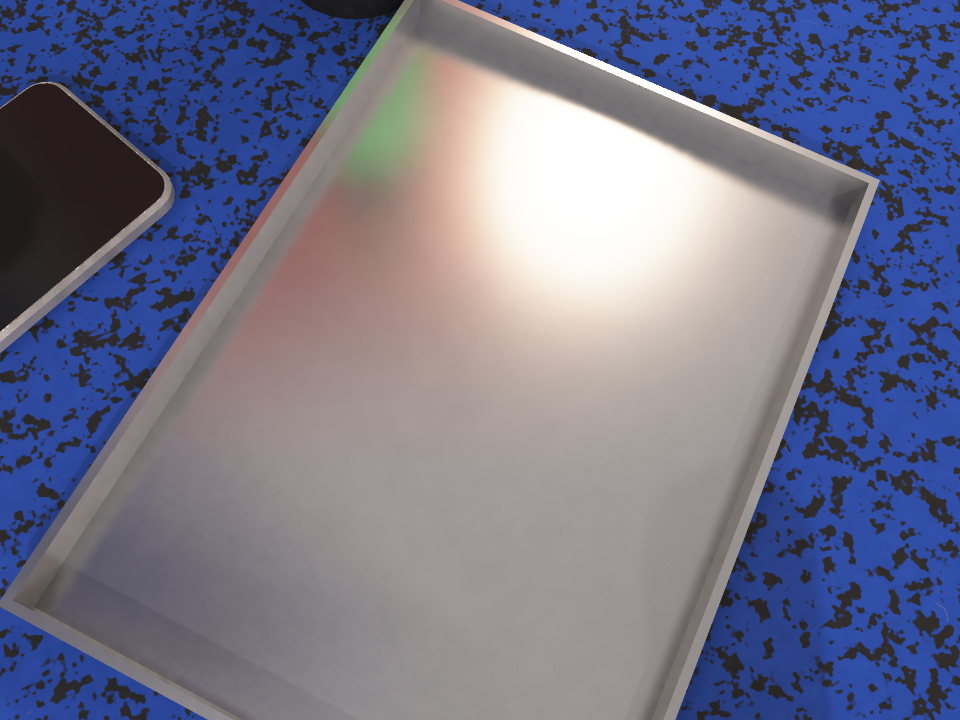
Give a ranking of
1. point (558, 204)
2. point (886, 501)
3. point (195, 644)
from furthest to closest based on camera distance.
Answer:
point (558, 204), point (886, 501), point (195, 644)

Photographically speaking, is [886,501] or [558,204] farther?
[558,204]

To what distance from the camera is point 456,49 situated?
0.37 m

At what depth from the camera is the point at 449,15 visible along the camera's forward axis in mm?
364

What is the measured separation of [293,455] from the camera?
306 millimetres

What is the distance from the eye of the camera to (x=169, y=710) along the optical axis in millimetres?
278

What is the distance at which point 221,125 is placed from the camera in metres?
0.35

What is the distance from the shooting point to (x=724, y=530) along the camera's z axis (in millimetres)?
304

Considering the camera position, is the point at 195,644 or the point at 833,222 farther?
the point at 833,222

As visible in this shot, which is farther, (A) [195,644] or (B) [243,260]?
(B) [243,260]

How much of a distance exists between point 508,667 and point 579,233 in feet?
0.50

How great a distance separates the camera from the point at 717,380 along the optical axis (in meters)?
0.32

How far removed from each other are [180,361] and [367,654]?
11.0cm

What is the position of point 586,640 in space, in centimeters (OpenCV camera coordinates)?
(3.3, 8.6, 28.9)

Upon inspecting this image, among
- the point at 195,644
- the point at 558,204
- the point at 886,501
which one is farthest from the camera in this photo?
the point at 558,204

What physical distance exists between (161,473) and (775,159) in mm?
243

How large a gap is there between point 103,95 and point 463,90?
136 mm

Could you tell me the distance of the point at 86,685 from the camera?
0.28 meters

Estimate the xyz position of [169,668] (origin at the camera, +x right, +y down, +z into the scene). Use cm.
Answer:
(-9.2, 9.1, 28.0)

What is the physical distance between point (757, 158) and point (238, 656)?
0.824ft

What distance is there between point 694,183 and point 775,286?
0.162ft

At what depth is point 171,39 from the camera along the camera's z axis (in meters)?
0.37

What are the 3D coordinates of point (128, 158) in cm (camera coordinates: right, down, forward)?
(-12.5, -7.2, 33.7)
